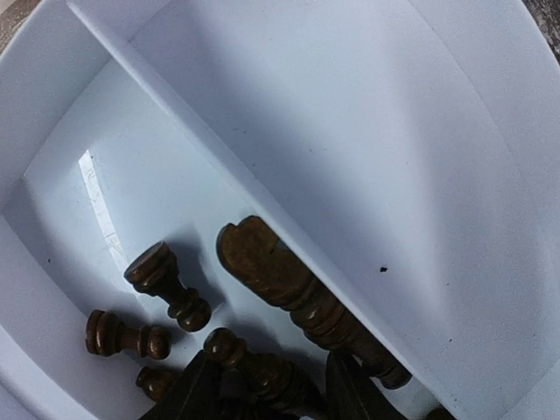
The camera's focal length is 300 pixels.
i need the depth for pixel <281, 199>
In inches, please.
I'd say 3.3 in.
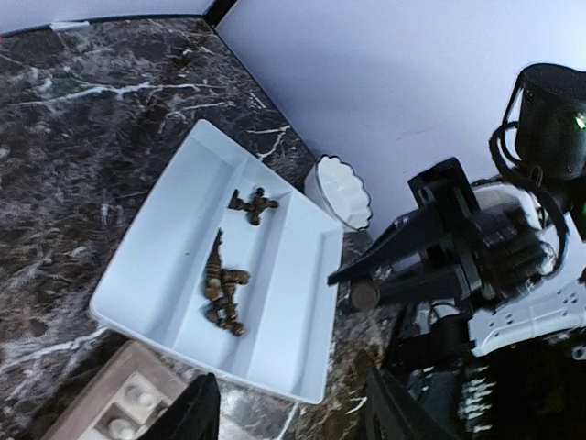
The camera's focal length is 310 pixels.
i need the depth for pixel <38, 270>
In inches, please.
I'd say 8.4 in.
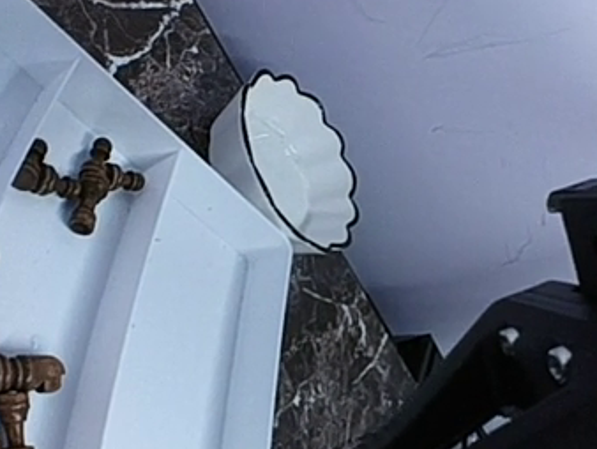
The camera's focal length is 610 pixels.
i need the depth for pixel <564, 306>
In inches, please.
I'd say 4.6 in.
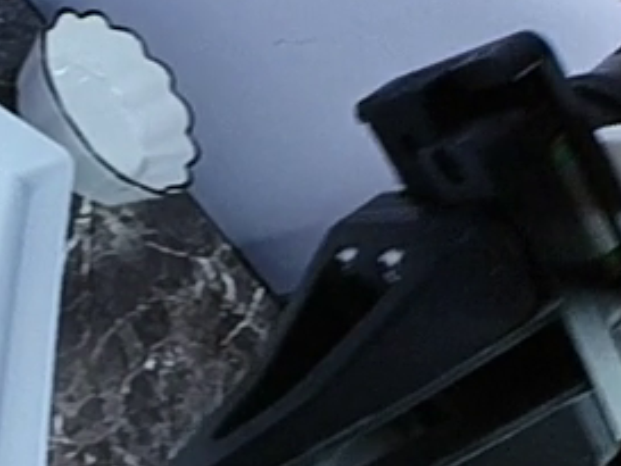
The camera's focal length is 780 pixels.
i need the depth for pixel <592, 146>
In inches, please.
I'd say 5.5 in.
